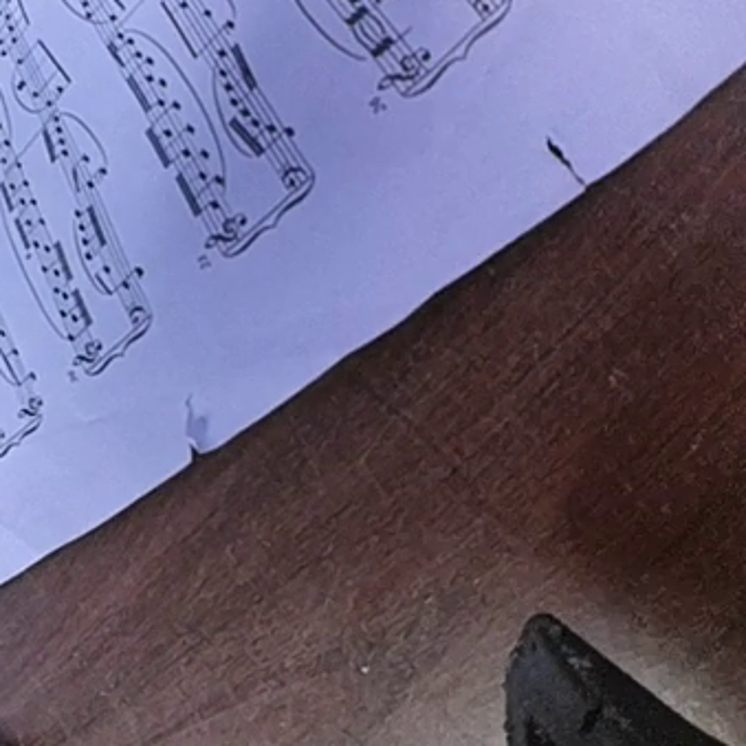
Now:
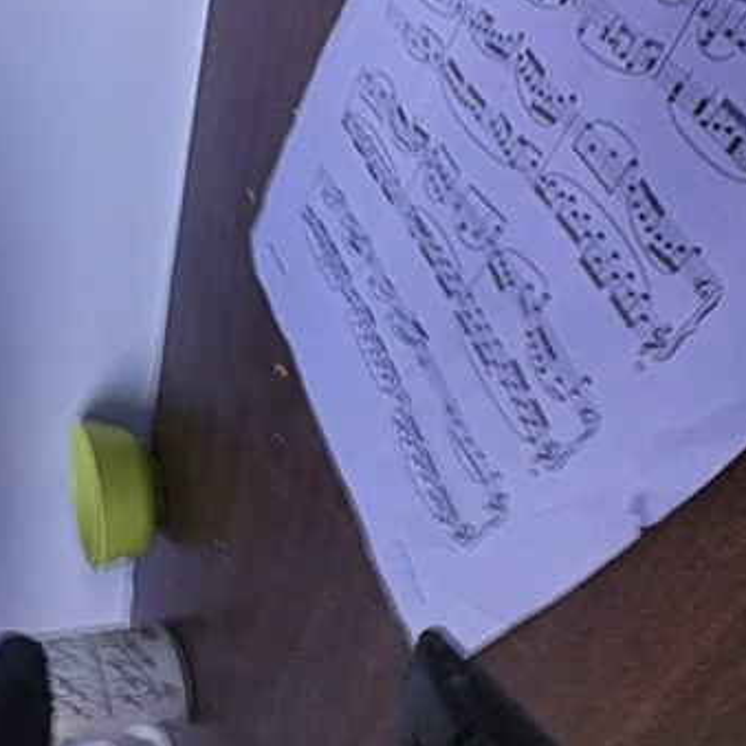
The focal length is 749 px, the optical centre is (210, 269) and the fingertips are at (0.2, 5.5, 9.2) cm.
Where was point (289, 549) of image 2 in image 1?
out of view
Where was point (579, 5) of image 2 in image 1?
out of view
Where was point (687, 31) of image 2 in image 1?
out of view
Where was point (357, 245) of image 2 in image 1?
out of view
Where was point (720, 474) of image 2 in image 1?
[294, 397]
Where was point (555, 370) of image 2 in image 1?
[103, 259]
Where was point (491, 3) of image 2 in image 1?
out of view
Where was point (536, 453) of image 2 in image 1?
[76, 354]
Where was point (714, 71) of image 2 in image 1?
out of view
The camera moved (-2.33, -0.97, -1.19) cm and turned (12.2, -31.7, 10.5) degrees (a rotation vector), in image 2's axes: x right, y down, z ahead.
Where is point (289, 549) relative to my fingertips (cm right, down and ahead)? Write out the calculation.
Same point in image 1: out of view, so can't triangulate
Depth by eye ≈ 32.7 cm
Right of the camera ≈ 3.6 cm
Down from the camera ≈ 12.9 cm
Offset = (right, down, depth) − fingertips = (3.6, 12.9, 32.7) − (0.2, 5.5, 9.2) = (3.4, 7.4, 23.5) cm
Between the fingers? no
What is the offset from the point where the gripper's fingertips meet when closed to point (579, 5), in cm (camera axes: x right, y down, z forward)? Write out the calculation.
Same point in image 1: out of view, so can't triangulate
Depth by eye ≈ 16.6 cm
Right of the camera ≈ 9.4 cm
Down from the camera ≈ -6.7 cm
Offset = (right, down, depth) − fingertips = (9.4, -6.7, 16.6) − (0.2, 5.5, 9.2) = (9.2, -12.2, 7.4) cm
Between the fingers? no
